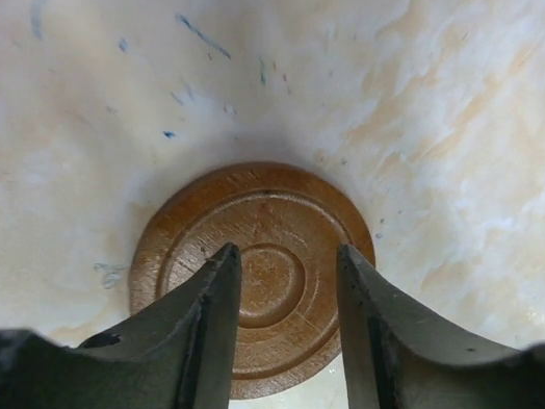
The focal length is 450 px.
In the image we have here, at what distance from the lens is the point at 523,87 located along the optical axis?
21.5 cm

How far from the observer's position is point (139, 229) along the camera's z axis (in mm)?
184

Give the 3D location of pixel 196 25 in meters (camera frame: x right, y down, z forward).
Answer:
(-0.028, -0.067, 0.167)

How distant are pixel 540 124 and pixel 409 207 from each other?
0.083 m

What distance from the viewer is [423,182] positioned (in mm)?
215

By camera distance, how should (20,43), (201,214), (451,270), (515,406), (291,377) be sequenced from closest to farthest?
(515,406) < (20,43) < (201,214) < (291,377) < (451,270)

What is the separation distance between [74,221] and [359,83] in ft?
0.423

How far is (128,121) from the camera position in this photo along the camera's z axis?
0.170m

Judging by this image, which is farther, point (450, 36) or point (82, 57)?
point (450, 36)

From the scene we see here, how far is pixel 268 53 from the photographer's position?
0.177 m

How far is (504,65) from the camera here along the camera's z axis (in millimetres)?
209

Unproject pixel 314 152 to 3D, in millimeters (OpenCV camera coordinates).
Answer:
(18, -23, 195)

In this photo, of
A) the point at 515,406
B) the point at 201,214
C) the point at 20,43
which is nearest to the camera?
the point at 515,406

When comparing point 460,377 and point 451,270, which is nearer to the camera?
point 460,377

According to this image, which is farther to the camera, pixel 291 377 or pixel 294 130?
pixel 291 377

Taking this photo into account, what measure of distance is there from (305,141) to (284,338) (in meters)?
0.091

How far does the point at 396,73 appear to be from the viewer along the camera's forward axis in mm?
195

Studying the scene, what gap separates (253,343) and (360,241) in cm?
6.7

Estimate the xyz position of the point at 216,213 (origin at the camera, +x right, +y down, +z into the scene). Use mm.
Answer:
(-22, 4, 183)

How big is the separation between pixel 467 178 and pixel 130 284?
16.6 centimetres

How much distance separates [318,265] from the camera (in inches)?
8.00

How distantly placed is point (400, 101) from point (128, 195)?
12.4 cm

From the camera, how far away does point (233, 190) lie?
184 mm
